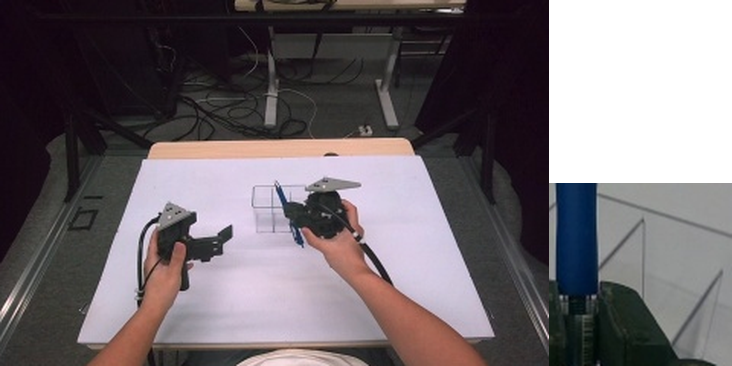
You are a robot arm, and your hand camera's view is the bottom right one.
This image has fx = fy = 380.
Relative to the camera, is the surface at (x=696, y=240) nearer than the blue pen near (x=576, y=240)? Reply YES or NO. NO
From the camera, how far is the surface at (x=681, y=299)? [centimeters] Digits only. 20.4
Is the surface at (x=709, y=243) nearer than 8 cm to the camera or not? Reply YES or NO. NO
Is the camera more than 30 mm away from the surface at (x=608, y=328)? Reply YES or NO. YES
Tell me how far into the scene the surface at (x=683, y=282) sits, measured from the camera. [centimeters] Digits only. 19.9
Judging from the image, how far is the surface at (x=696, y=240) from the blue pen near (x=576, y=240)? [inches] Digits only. 4.2
